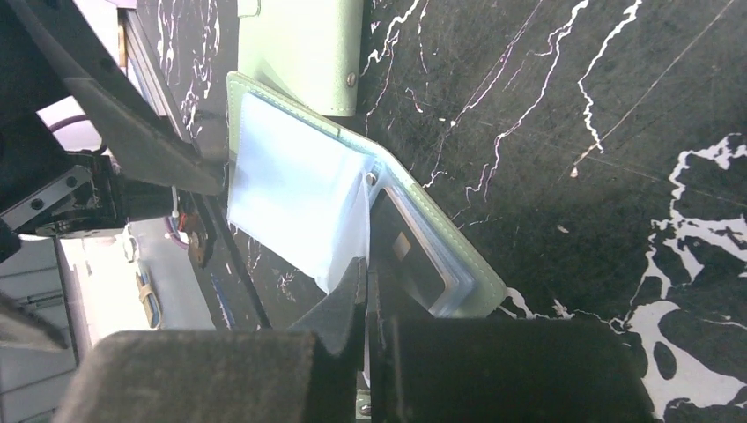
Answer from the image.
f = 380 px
Depth to the card holder at pixel (473,295), please. Answer in centimetres. No need to be exact. -> 15
is the card holder at pixel (473,295) left of the jaws -> No.
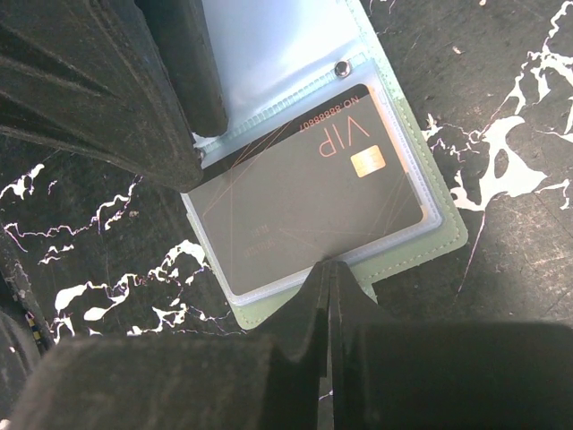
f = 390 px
Depth to the black VIP credit card, please. Answer in centimetres. No need to be exact. -> 15
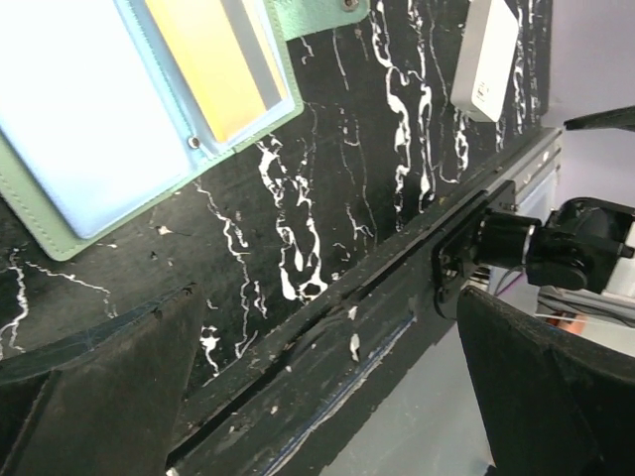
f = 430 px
Depth to the card holder at pixel (84,109), please. Answer in centimetres. No need to be exact. -> 17
